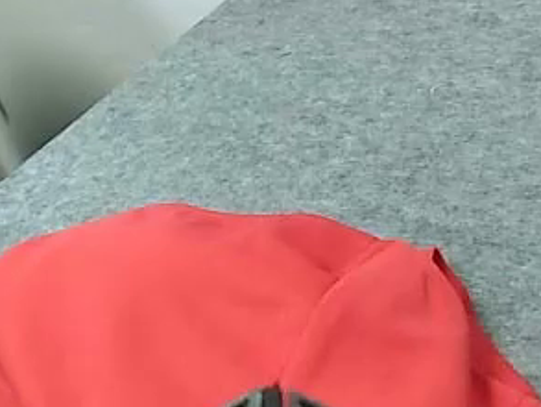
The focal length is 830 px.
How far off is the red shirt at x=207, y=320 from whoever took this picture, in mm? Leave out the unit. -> 290
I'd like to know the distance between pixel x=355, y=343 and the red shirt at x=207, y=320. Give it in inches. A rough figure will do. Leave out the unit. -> 2
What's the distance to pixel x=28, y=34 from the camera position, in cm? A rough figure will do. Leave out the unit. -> 91
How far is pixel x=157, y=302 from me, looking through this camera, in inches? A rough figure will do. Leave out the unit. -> 12
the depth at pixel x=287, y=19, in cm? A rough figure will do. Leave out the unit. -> 56
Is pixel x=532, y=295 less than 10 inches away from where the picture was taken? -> no
